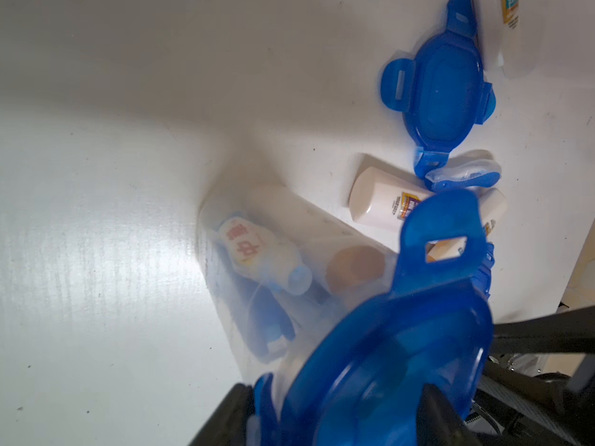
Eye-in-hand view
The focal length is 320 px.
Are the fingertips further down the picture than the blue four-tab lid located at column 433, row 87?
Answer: yes
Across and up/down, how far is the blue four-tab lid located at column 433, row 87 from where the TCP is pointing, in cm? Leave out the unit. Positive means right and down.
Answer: 7.4, -6.5
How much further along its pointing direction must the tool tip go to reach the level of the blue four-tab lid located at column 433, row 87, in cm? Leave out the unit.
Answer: 19.4
